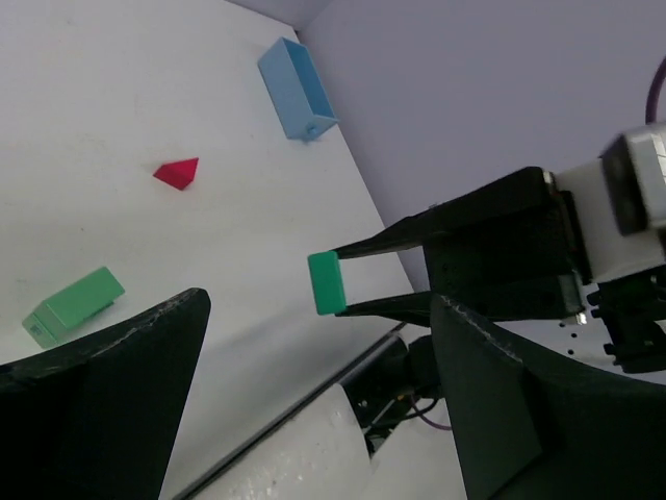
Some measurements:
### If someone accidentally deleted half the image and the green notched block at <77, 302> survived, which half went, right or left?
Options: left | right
right

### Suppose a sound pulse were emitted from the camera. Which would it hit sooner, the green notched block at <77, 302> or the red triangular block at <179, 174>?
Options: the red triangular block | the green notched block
the green notched block

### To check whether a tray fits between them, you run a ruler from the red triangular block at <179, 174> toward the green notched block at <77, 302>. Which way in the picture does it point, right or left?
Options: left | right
left

